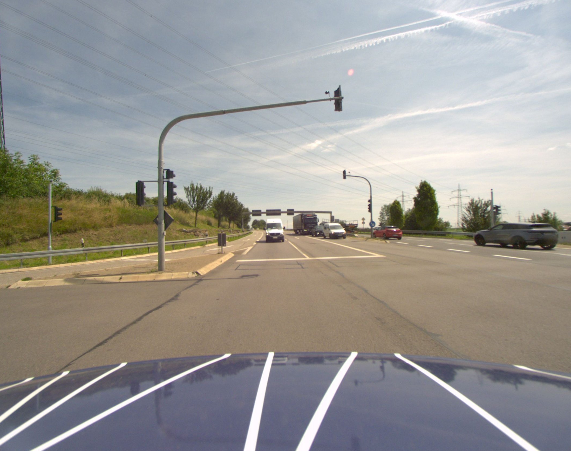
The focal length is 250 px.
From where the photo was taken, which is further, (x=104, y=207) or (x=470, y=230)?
(x=470, y=230)

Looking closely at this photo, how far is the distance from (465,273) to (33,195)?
29104mm

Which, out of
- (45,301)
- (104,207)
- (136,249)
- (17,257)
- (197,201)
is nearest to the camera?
(45,301)

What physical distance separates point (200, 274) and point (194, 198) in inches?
940

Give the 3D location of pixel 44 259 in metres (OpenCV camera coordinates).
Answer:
(-14.52, 2.05, 13.89)

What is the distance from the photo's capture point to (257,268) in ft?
33.4

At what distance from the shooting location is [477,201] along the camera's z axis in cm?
3371

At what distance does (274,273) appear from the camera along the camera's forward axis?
884 cm

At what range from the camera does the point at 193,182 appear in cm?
3041

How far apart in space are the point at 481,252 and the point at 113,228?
25919 millimetres

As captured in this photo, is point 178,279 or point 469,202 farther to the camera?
point 469,202

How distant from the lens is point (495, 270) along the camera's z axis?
344 inches

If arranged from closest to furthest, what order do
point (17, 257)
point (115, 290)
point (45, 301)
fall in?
point (45, 301) < point (115, 290) < point (17, 257)

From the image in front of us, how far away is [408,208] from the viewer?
267ft

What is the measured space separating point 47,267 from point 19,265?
143 centimetres

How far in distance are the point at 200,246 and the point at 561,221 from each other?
177 ft

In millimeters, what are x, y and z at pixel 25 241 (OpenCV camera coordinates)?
(-16574, 985, 14625)

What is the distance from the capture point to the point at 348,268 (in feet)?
31.5

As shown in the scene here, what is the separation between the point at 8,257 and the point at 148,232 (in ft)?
35.9

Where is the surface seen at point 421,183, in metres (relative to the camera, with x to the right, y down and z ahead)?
(22.75, -7.09, 43.10)

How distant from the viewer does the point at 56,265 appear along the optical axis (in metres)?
12.6

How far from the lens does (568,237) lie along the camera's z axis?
1377 centimetres

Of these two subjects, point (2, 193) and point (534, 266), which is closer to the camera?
point (534, 266)
